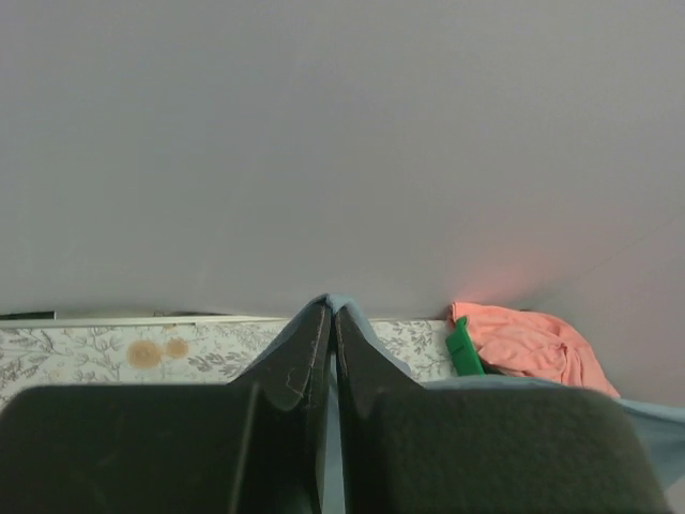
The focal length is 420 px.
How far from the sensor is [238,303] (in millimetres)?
618

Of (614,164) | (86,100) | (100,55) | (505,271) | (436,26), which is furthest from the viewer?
(505,271)

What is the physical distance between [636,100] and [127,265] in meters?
0.632

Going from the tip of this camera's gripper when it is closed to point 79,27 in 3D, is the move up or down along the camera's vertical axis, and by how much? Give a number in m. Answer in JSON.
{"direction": "up", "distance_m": 0.170}

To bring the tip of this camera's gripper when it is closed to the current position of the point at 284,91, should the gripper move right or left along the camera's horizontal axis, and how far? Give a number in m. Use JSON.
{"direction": "left", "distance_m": 0.041}

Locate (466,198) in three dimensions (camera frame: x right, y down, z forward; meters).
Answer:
(0.177, -0.084, 0.563)

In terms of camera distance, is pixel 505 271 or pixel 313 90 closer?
pixel 313 90

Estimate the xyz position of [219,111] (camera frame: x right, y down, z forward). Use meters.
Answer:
(-0.097, -0.126, 0.354)

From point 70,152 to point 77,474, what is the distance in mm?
386

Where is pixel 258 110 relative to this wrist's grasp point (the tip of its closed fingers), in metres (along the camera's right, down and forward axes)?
(-0.064, -0.149, 0.215)

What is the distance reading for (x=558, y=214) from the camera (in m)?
0.674

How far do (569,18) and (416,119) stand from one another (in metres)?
0.158

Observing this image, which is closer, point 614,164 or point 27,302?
point 27,302

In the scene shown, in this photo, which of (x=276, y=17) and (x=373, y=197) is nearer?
(x=276, y=17)

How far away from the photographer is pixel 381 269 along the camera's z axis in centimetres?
65.4

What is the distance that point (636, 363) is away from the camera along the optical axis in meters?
0.842

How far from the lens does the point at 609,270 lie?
0.889m

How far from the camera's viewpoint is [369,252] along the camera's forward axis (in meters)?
0.607

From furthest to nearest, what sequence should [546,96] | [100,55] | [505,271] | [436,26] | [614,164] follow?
[505,271]
[614,164]
[546,96]
[436,26]
[100,55]

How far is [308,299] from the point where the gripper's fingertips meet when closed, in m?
0.521

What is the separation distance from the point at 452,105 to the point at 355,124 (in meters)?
0.102

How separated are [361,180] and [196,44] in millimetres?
228

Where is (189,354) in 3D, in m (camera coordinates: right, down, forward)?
(-0.190, 0.124, 0.552)

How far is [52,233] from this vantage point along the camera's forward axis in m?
0.411

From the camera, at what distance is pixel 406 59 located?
36.4 cm

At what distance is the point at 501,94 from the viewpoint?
430 millimetres

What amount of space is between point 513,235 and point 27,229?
654mm
